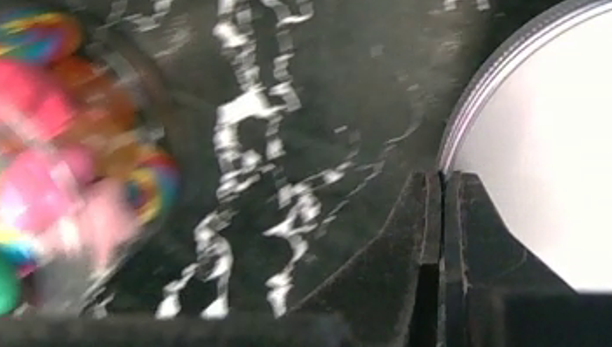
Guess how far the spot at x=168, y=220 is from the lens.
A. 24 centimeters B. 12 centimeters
A
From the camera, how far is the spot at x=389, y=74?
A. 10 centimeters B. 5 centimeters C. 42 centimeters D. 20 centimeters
D
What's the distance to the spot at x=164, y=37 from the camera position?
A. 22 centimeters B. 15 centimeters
A
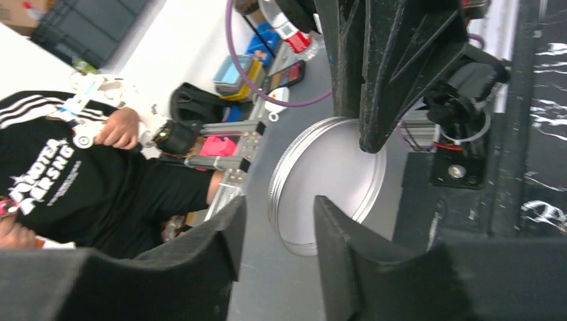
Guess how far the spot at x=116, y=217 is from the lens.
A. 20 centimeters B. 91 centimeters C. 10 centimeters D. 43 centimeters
B
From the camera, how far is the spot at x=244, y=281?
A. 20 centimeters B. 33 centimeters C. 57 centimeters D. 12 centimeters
C
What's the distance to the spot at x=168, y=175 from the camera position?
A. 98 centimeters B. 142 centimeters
A
